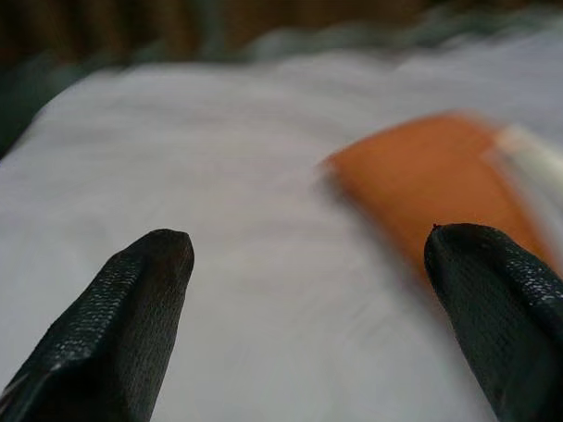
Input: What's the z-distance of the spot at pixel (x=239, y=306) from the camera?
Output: 38.2cm
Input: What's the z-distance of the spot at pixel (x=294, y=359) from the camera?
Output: 33.3cm
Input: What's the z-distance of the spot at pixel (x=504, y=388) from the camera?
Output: 6.9cm
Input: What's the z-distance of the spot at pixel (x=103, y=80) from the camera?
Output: 88.0cm
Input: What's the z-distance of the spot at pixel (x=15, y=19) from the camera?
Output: 85.5cm
